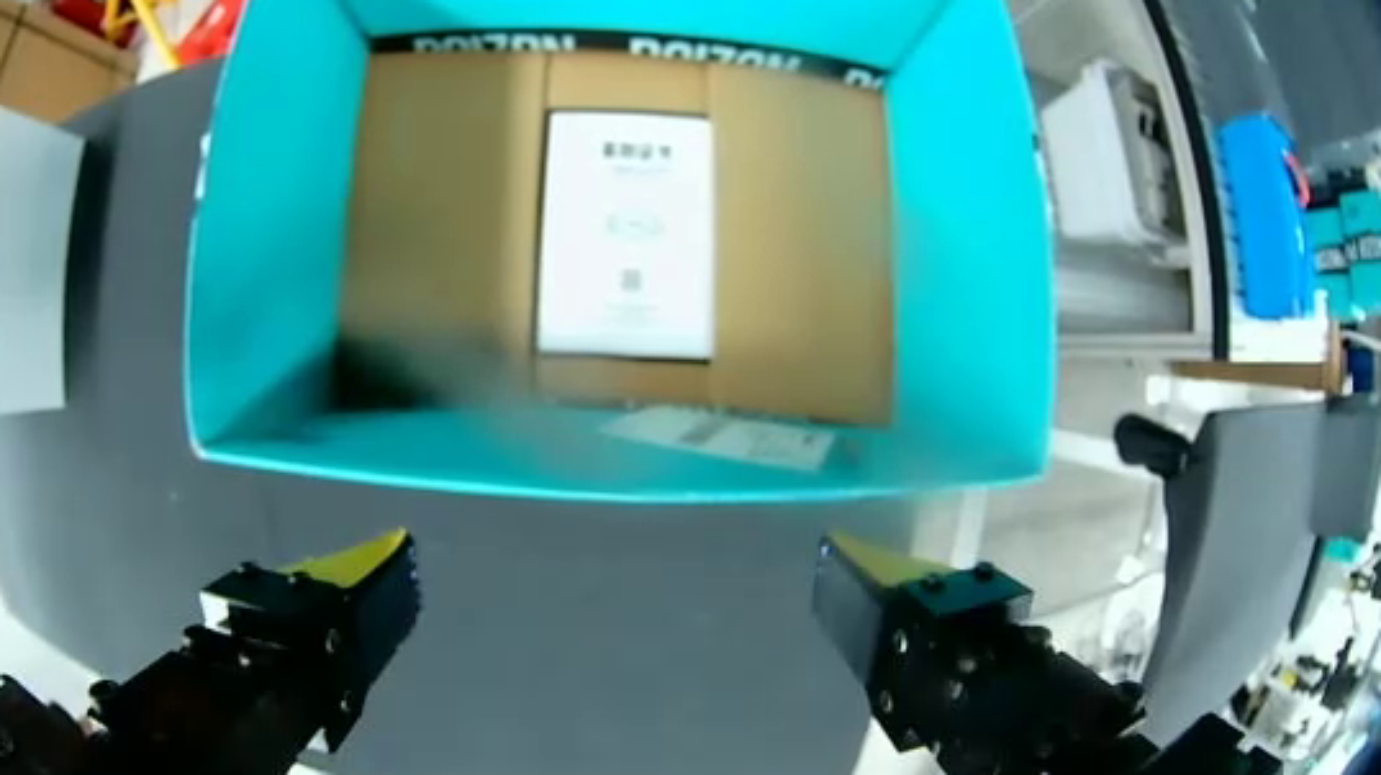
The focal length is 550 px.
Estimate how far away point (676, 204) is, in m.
0.347
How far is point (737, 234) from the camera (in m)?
0.347
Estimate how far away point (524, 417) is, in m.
0.315
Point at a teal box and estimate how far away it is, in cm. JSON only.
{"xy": [237, 209], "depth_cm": 21.6}
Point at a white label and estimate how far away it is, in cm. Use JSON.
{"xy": [627, 234], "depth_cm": 34.7}
